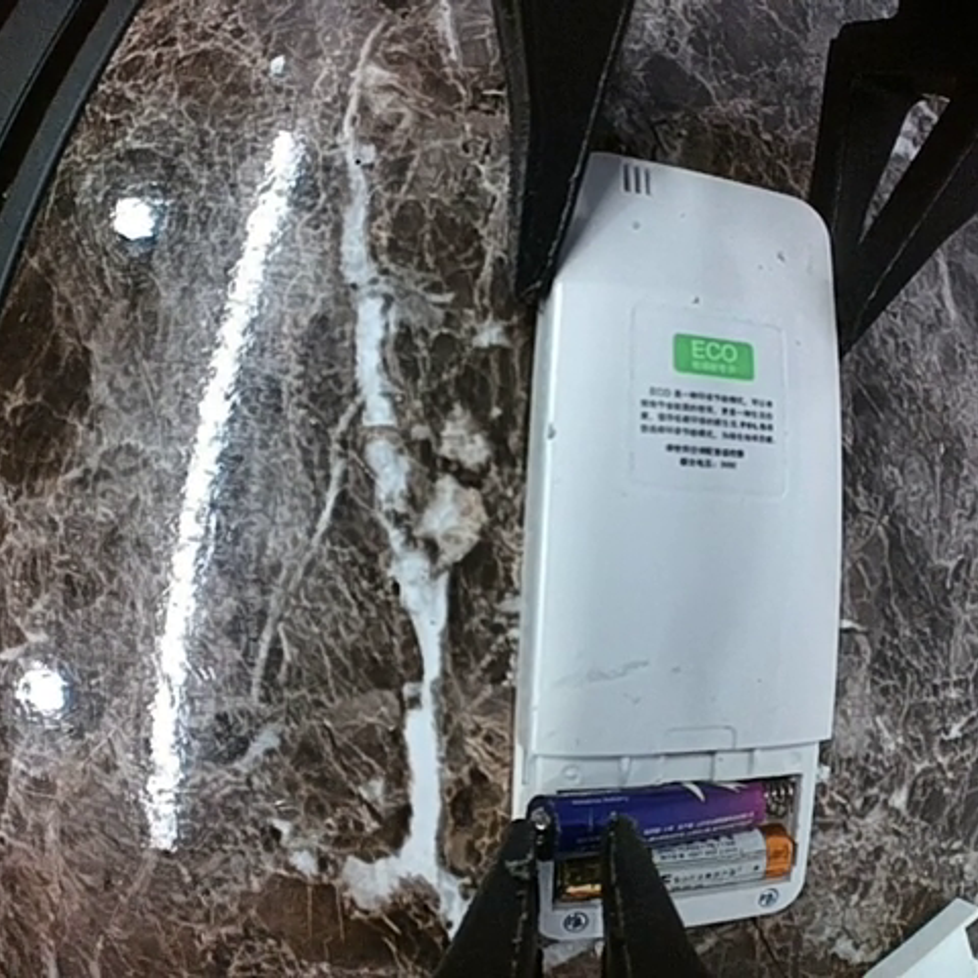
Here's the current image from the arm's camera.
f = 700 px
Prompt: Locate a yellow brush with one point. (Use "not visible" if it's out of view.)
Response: not visible

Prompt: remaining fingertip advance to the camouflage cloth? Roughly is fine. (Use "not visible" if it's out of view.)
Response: not visible

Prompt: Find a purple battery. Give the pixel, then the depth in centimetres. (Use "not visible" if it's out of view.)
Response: x=681, y=807, 10 cm

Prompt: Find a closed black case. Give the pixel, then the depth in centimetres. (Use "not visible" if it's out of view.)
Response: not visible

